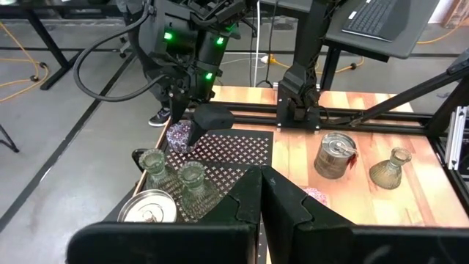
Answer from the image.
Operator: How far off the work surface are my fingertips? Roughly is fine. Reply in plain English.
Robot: The tool tip's height over the work surface is 422 millimetres.
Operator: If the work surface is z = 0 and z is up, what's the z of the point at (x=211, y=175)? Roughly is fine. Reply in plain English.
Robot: The point at (x=211, y=175) is 134 millimetres above the work surface.
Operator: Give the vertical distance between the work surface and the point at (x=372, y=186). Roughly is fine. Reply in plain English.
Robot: The point at (x=372, y=186) is 0 millimetres above the work surface.
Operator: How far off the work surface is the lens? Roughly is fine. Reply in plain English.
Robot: The lens's height over the work surface is 518 millimetres.
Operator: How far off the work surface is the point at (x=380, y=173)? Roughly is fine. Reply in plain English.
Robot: The point at (x=380, y=173) is 22 millimetres above the work surface.
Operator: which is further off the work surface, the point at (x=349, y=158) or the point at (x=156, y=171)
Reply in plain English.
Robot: Of the point at (x=349, y=158) and the point at (x=156, y=171), the point at (x=156, y=171) is higher.
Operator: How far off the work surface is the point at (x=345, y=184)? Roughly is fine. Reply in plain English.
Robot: Measured up from the work surface, the point at (x=345, y=184) is at 0 millimetres.
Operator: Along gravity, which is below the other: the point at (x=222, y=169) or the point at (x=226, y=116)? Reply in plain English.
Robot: Of the point at (x=222, y=169) and the point at (x=226, y=116), the point at (x=222, y=169) is lower.
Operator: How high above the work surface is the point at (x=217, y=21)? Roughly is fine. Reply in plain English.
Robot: Measured up from the work surface, the point at (x=217, y=21) is at 372 millimetres.
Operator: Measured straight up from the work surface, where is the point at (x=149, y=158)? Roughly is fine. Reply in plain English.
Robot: Measured up from the work surface, the point at (x=149, y=158) is at 222 millimetres.
